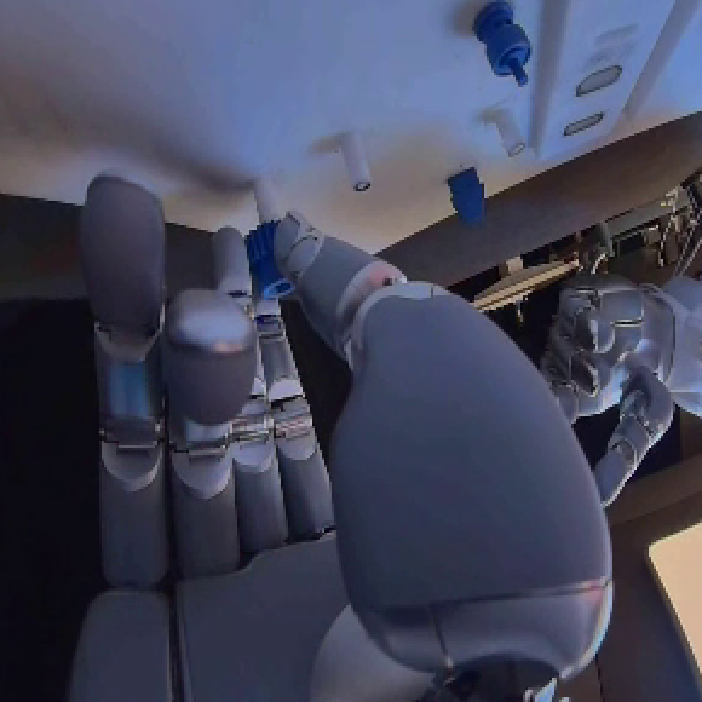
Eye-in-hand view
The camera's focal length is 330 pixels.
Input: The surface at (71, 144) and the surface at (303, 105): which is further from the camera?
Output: The surface at (303, 105).
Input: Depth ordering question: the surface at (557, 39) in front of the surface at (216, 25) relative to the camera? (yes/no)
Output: No.
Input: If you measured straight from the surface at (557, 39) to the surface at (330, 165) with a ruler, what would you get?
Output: Approximately 102mm.
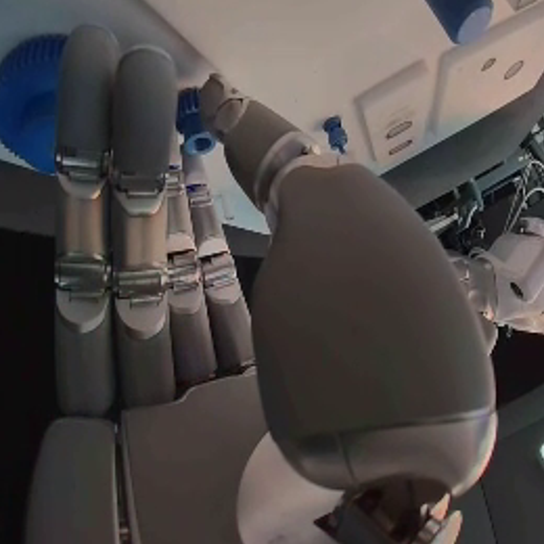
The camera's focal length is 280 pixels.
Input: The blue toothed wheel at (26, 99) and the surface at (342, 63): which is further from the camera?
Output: The surface at (342, 63).
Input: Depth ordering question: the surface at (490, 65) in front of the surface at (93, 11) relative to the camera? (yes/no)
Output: No.
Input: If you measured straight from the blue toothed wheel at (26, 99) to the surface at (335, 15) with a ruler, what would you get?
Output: Approximately 124mm.
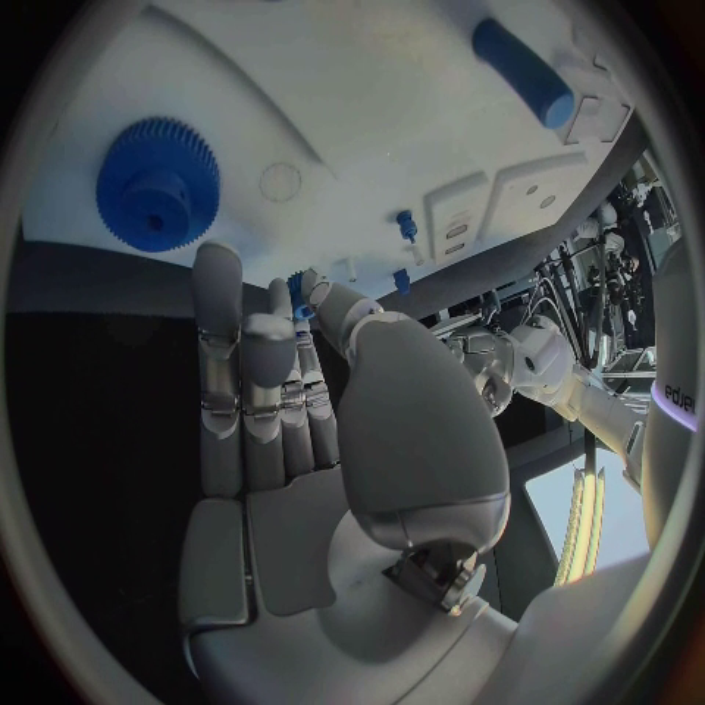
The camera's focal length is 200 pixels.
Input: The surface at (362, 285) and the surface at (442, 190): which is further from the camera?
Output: The surface at (362, 285).
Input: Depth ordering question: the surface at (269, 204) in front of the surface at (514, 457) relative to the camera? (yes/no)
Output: Yes.
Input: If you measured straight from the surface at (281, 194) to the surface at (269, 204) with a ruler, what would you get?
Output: Approximately 9mm.
